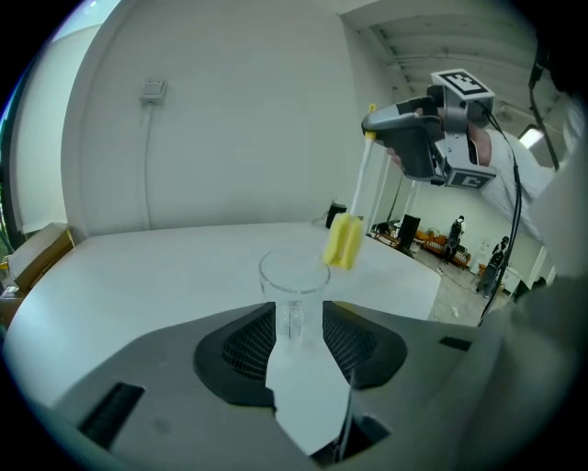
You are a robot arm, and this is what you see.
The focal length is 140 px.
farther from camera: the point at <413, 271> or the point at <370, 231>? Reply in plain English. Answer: Looking at the point at <413, 271> and the point at <370, 231>, the one further back is the point at <370, 231>.
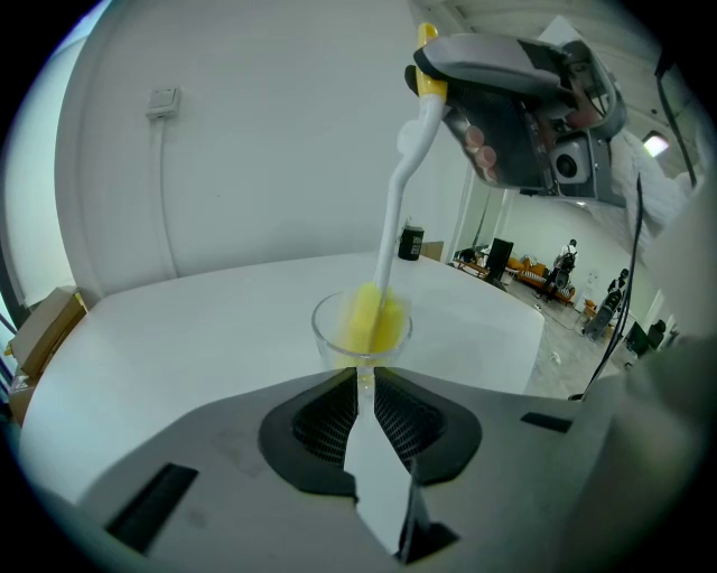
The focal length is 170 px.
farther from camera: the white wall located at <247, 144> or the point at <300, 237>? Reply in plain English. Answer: Looking at the white wall located at <247, 144> and the point at <300, 237>, the one further back is the point at <300, 237>.
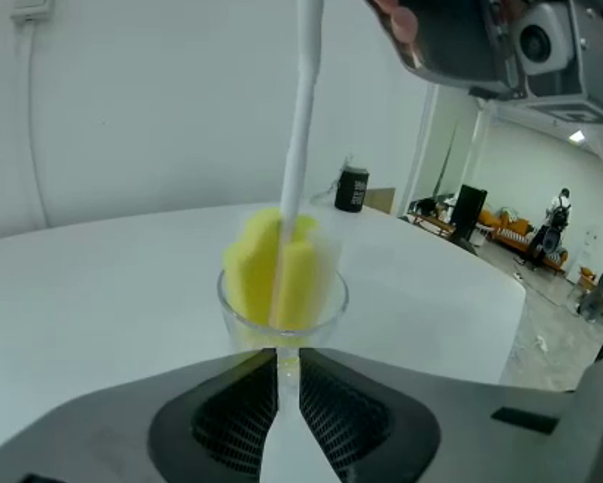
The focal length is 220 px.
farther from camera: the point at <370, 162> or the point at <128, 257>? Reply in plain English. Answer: Looking at the point at <370, 162> and the point at <128, 257>, the one further back is the point at <370, 162>.
